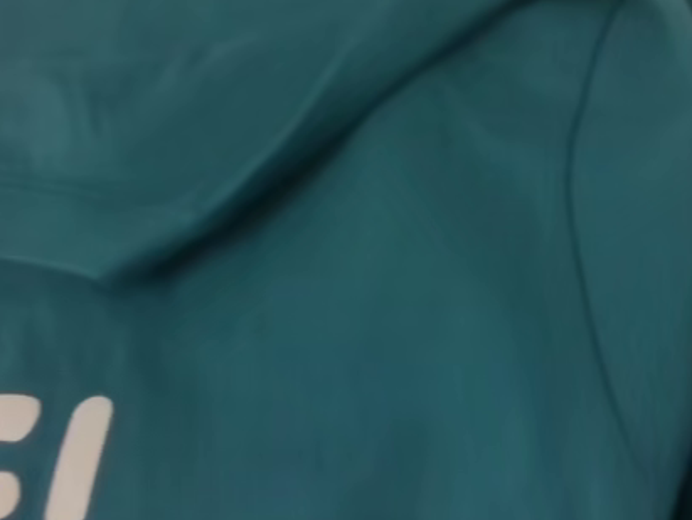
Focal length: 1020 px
distance from camera to the surface at (339, 261)?
(A) 57 cm (B) 7 cm (C) 28 cm (D) 14 cm
Answer: (C) 28 cm
Length of the straight line joining the surface at (339, 261) and the surface at (453, 101)?
(A) 1 cm (B) 6 cm (C) 12 cm (D) 3 cm
Answer: (B) 6 cm
closest to cam between the surface at (271, 517) and the surface at (53, 300)?
(A) the surface at (53, 300) (B) the surface at (271, 517)
Answer: (B) the surface at (271, 517)
Is the surface at (453, 101) further back in the scene than the surface at (15, 133)?
(A) Yes (B) No
Answer: (B) No
Guess how far the surface at (388, 68) is from the lens.
(A) 16 cm (B) 30 cm (C) 57 cm
Answer: (B) 30 cm
Camera-to-surface at (334, 332) range?
(A) 27 cm (B) 72 cm (C) 44 cm (D) 118 cm
Answer: (A) 27 cm
What distance is there between the surface at (53, 300) and the surface at (15, 133)?
(A) 10 cm (B) 7 cm
Answer: (B) 7 cm
